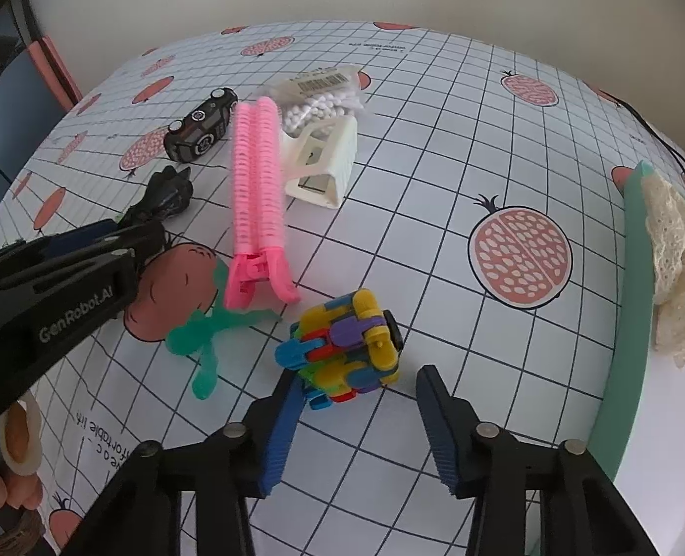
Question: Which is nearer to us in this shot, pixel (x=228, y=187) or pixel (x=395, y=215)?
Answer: pixel (x=395, y=215)

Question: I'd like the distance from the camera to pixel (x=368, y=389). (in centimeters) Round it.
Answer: 11

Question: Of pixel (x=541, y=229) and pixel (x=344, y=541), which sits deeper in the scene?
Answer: pixel (x=541, y=229)

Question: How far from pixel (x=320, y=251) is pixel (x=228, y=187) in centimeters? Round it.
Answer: 9

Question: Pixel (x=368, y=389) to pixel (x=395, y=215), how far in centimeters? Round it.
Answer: 10

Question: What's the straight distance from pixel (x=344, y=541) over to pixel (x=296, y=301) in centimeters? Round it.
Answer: 11

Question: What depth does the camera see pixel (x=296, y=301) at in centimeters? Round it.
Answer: 14

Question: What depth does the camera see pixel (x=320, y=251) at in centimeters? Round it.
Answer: 16

